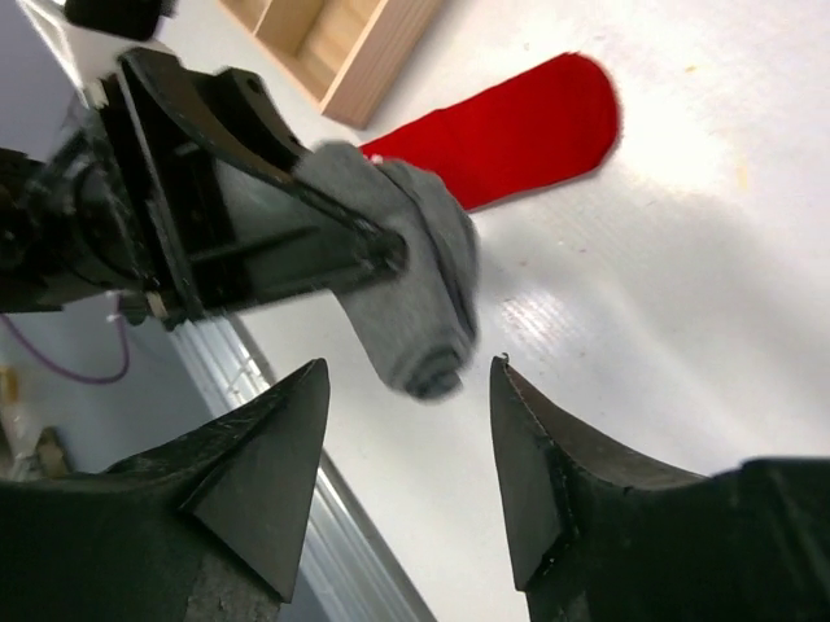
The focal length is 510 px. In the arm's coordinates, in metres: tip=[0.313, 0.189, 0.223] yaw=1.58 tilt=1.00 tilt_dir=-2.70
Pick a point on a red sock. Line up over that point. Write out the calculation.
Red sock: pixel (537, 130)
Where the gripper would land: (465, 360)
Error right in the image ≈ -0.040 m, after correcting for the viewing angle (in raw pixels, the point is right of the landing spot)
Error up in the image ≈ 0.135 m
Image right, in the arm's axes = (cos(yaw), sin(yaw)) = (cos(1.58), sin(1.58)) = (-0.009, 1.000)
Image up, in the arm's axes = (-sin(yaw), cos(yaw)) = (-1.000, -0.009)
Move = error right × image right + error up × image up = -0.040 × (-0.009, 1.000) + 0.135 × (-1.000, -0.009) = (-0.135, -0.041) m
Goal = tip + move = (0.313, 0.189) + (-0.135, -0.041) = (0.178, 0.148) m
Distance to move = √((-0.135)² + (-0.041)²) = 0.141 m
Lined up before the move (within 0.02 m)? 0.141 ≥ 0.02, so no
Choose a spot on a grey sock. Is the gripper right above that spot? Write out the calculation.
Grey sock: pixel (413, 320)
Where the gripper would land: (465, 360)
Error right in the image ≈ -0.015 m
Error up in the image ≈ 0.014 m
Image right, in the arm's axes = (cos(yaw), sin(yaw)) = (cos(1.58), sin(1.58)) = (-0.009, 1.000)
Image up, in the arm's axes = (-sin(yaw), cos(yaw)) = (-1.000, -0.009)
Move = error right × image right + error up × image up = -0.015 × (-0.009, 1.000) + 0.014 × (-1.000, -0.009) = (-0.014, -0.015) m
Goal = tip + move = (0.313, 0.189) + (-0.014, -0.015) = (0.299, 0.174) m
Distance to move = √((-0.014)² + (-0.015)²) = 0.021 m
Lined up (within 0.02 m)? 0.021 ≥ 0.02, so no
